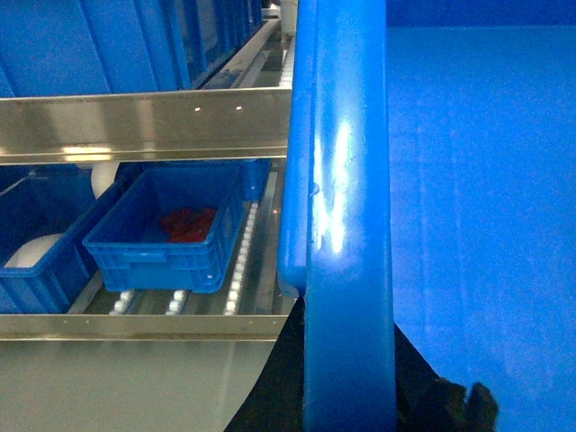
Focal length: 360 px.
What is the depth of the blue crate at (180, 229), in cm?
100.5
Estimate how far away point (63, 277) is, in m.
0.923
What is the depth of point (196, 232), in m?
1.176
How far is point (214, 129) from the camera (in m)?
0.535
